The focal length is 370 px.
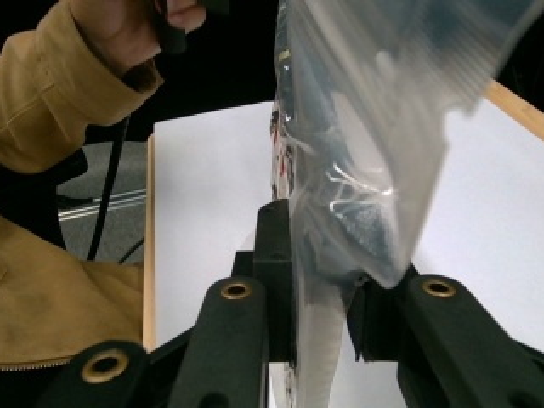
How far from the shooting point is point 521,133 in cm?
48.4

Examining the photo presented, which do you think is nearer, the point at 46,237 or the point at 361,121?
the point at 361,121

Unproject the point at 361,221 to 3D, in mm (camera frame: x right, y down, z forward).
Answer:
(18, 4, 74)

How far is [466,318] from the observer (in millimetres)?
61

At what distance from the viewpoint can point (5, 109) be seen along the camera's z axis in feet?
1.276

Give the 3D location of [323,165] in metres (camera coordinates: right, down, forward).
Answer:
(0.010, -0.008, 0.073)

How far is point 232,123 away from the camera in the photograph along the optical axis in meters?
0.563

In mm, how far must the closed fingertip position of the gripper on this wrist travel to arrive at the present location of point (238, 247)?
287

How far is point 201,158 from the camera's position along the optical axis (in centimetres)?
50.7

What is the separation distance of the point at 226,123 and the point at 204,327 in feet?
1.725

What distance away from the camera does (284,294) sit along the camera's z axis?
0.080 m

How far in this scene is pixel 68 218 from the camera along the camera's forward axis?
56.02 inches

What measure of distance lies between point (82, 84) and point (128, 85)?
40 mm

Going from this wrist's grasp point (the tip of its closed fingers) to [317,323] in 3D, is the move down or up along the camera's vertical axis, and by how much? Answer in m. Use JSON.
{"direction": "down", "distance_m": 0.019}

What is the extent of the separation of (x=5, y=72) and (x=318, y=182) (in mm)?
432

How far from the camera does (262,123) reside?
0.556 meters

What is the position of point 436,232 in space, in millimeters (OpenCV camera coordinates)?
(172, 30, 381)

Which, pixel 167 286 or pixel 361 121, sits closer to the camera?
pixel 361 121

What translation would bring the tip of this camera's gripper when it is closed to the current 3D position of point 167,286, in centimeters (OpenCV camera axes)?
(-11.5, 7.5, 25.5)

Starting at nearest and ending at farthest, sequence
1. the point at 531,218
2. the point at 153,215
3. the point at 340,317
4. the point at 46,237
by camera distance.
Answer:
1. the point at 340,317
2. the point at 531,218
3. the point at 153,215
4. the point at 46,237

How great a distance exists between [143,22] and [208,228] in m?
0.211

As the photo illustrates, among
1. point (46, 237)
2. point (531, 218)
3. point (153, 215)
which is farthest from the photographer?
point (46, 237)

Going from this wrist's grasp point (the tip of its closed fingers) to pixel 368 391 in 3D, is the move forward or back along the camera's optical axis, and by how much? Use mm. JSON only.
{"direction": "forward", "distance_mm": 166}

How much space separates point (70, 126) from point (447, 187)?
428 mm

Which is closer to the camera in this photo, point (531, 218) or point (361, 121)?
point (361, 121)

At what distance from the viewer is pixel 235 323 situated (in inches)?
2.44

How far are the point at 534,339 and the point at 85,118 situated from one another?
1.534 feet
